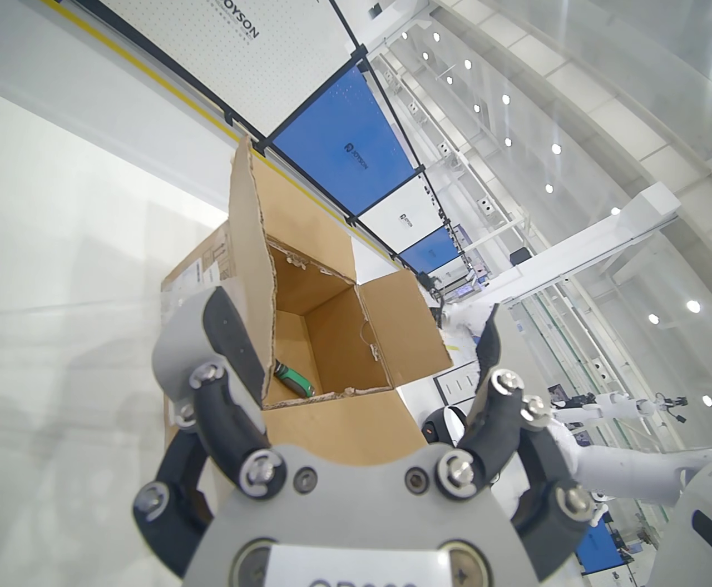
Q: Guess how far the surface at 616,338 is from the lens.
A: It's 514.9 cm away.
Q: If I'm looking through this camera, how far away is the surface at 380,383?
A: Looks like 50.0 cm.
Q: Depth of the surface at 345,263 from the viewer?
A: Somewhere near 56.7 cm.
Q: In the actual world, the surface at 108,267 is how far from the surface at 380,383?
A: That's roughly 45.5 cm.
